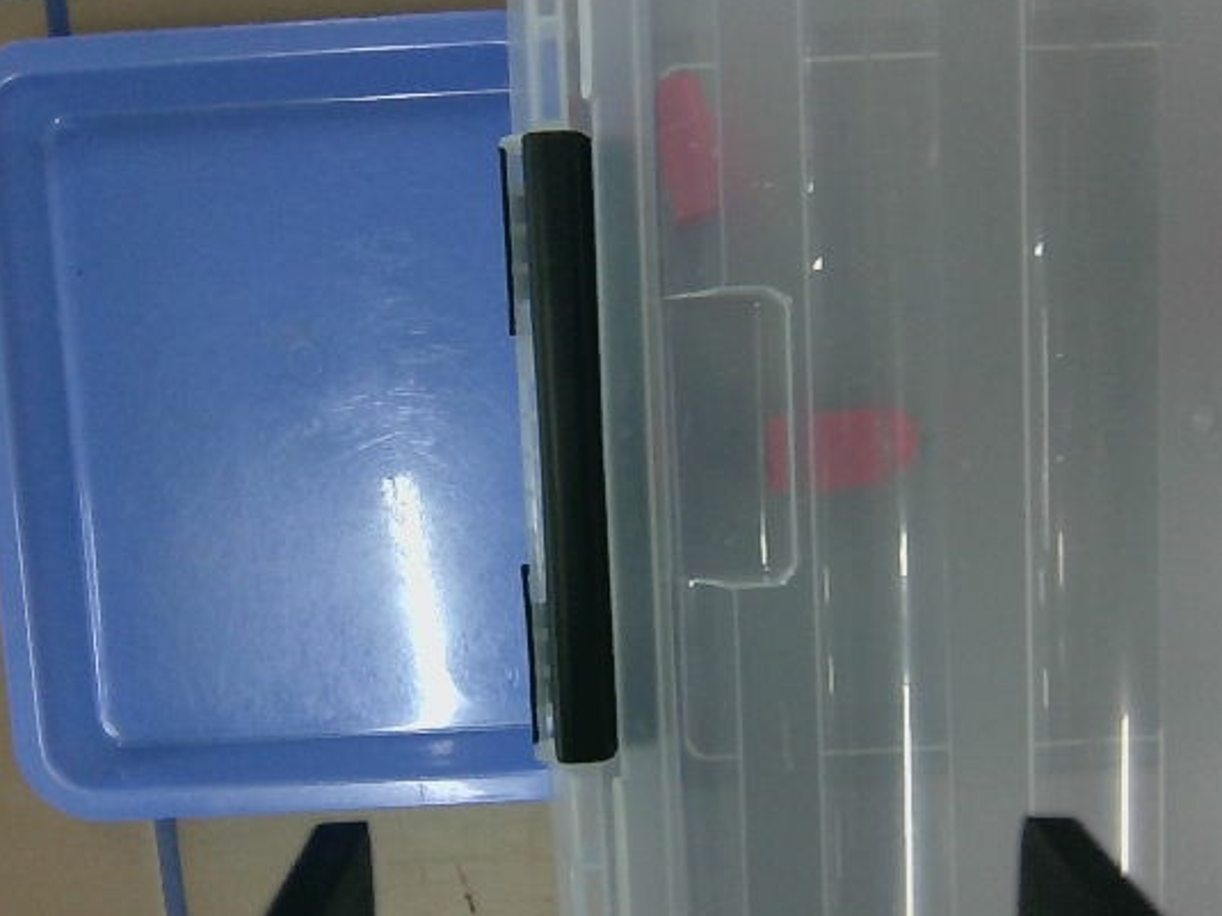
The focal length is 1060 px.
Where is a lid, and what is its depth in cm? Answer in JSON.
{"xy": [245, 375], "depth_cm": 46.7}
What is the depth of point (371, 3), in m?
0.46
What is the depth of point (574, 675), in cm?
30.1
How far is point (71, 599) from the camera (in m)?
0.47
